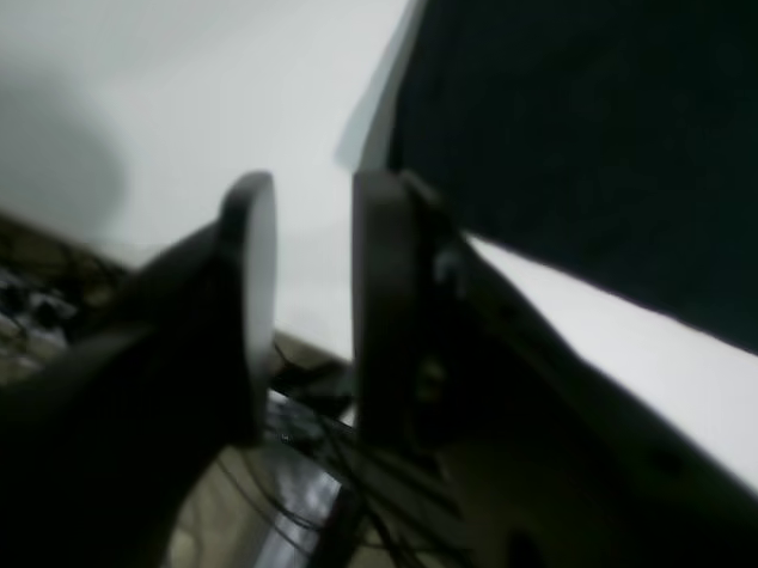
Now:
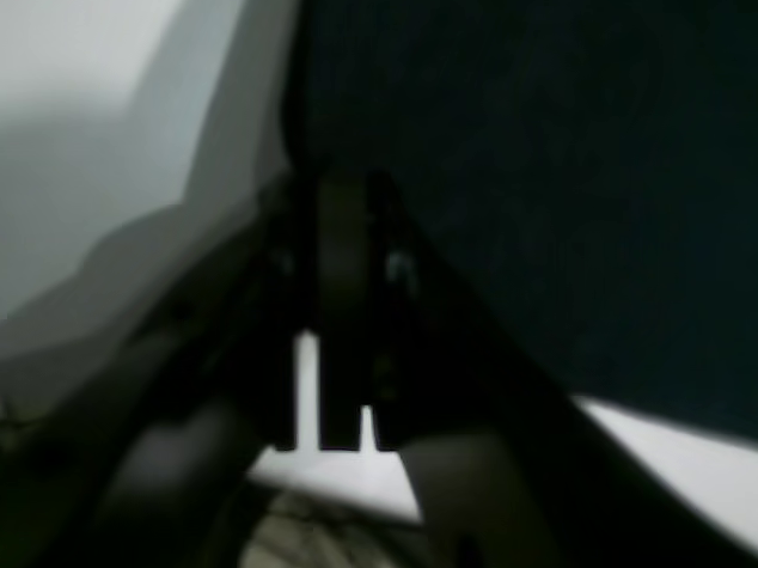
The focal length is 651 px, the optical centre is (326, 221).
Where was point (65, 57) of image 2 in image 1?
[268, 102]
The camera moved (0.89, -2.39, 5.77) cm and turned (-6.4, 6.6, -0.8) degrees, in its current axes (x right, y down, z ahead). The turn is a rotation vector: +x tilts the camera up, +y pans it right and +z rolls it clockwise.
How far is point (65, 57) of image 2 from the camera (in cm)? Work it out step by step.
Match in image 1: (268, 102)
Lens distortion: small
With the camera's turn undone = (268, 102) rotated by (6.4, -6.6, 0.8) degrees = (191, 21)
Parallax in x = 191 - 65 = 126 px
Pixels from centre = 191 - 326 = -135 px
Depth = (focal length * move right - pixels from centre * move ahead) / parallax = (651 * 0.89 - (-135) * 5.77) / 126 = (579.39 - (-778.95)) / 126 = 1358.34 / 126 = 10.8 cm
